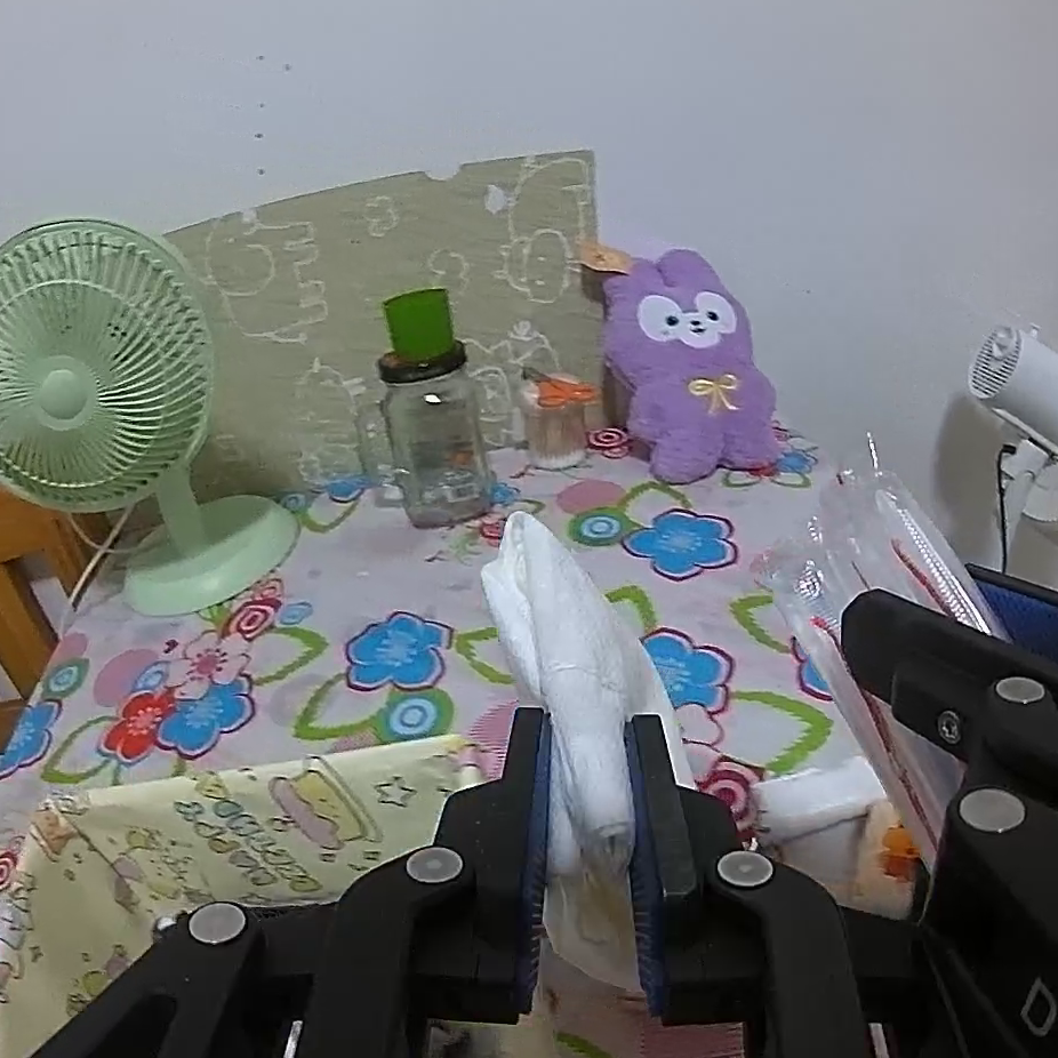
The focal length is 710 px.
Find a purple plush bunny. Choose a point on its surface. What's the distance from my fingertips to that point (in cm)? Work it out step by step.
Where the fingertips would meet: at (577, 732), depth ≈ 13.1 cm
Purple plush bunny: at (690, 374), depth ≈ 57.2 cm
Ahead = object depth − fingertip depth = 57.2 − 13.1 = 44.1 cm
Right of the fingertips ≈ 9.4 cm
Down from the fingertips ≈ -18.1 cm
Distance = √(ahead² + right² + down²) = √(44.1² + 9.4² + (-18.1)²) = 48.6 cm
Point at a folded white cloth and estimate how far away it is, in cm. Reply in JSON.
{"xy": [572, 654], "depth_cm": 12.7}
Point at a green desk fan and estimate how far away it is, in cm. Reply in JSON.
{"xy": [93, 391], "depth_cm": 36.1}
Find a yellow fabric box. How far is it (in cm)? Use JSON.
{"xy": [207, 848], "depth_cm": 23.7}
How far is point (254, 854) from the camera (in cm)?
24.3
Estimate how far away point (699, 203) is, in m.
0.62
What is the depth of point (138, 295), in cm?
35.6
